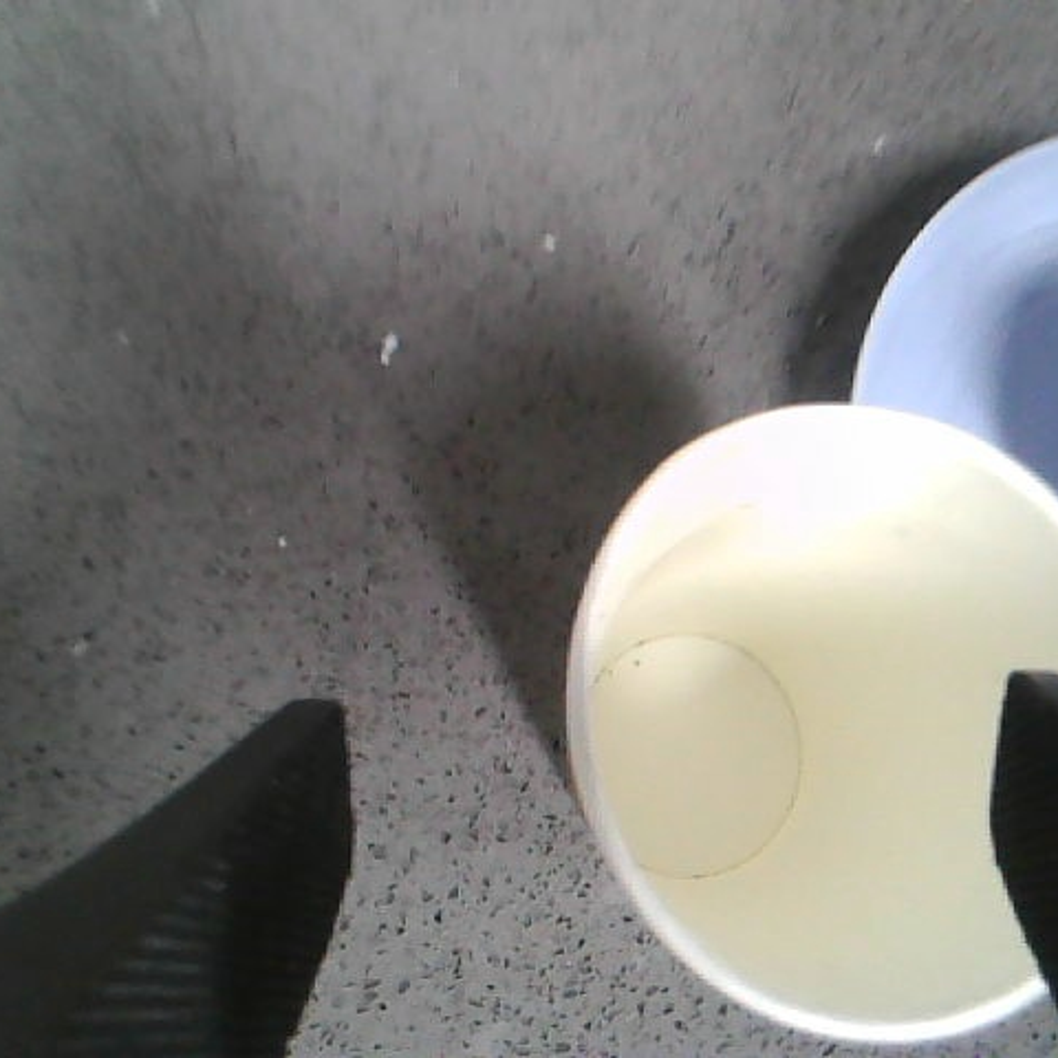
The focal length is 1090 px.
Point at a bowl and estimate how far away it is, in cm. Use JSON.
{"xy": [821, 589], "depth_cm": 21.7}
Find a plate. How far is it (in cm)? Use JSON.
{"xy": [1017, 314], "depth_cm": 31.4}
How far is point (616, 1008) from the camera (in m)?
0.25
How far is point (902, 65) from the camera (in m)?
0.35
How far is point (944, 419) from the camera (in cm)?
29.8
